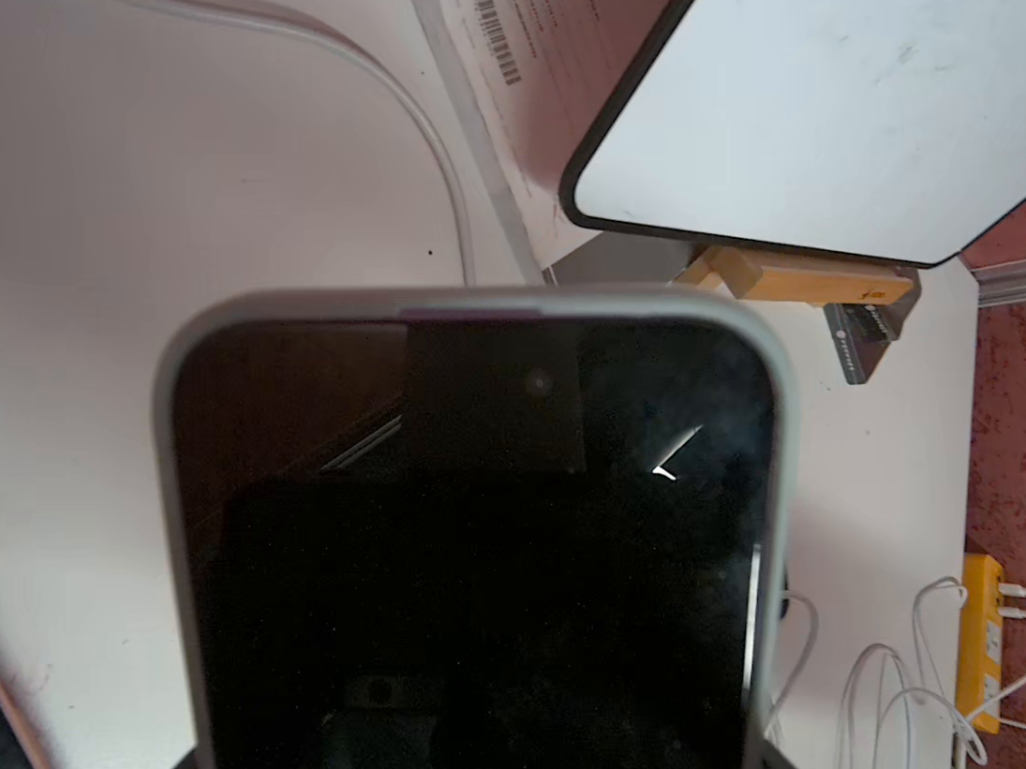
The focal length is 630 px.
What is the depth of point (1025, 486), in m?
0.675
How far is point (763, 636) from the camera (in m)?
0.074
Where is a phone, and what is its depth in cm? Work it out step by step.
Location: (476, 484)
Opposite edges: (183, 635), (771, 635)
Span in the image = 771 − 183 = 588 px
True span ≈ 6.8 cm
Depth = focal length × true span / span in the image = 630 × 6.8 / 588 = 7.3 cm
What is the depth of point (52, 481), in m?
0.195
